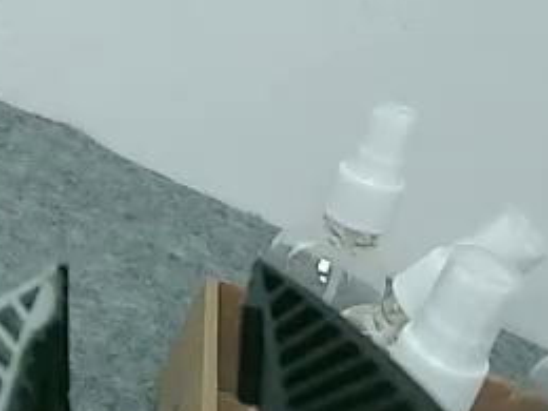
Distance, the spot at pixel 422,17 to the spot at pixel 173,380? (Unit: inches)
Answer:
9in.
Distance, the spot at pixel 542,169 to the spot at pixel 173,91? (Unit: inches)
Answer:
8in.
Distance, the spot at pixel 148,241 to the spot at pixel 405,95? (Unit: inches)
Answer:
7in.
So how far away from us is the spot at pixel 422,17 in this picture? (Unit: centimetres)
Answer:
48cm.
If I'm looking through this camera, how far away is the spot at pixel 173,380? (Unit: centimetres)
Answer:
34cm.
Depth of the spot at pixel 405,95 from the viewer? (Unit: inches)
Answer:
20in.
